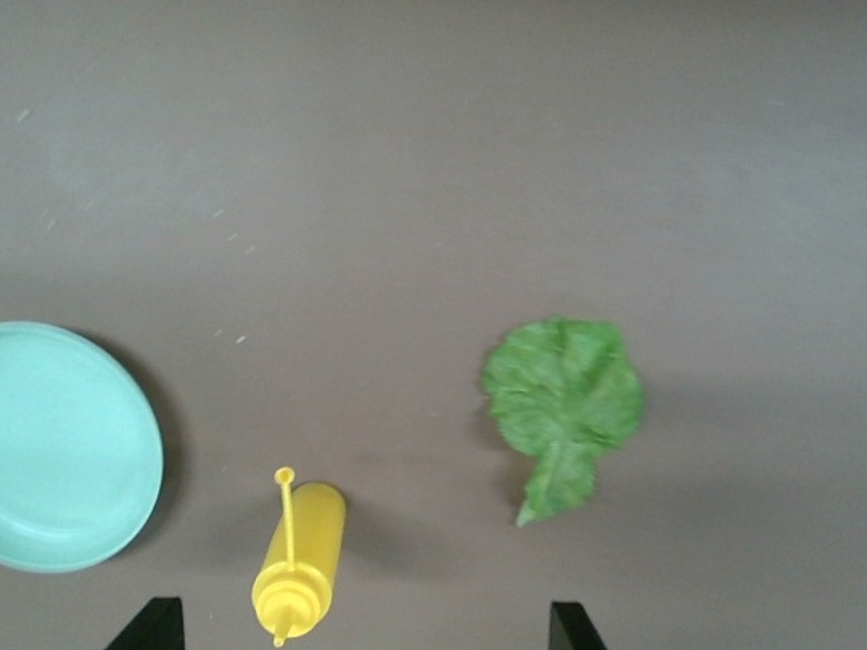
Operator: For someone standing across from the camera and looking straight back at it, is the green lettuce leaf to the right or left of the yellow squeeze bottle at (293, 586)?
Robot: left
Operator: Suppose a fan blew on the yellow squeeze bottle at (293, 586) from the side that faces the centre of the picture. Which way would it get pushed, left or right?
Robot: left
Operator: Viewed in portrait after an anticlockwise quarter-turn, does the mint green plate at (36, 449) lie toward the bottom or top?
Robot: bottom
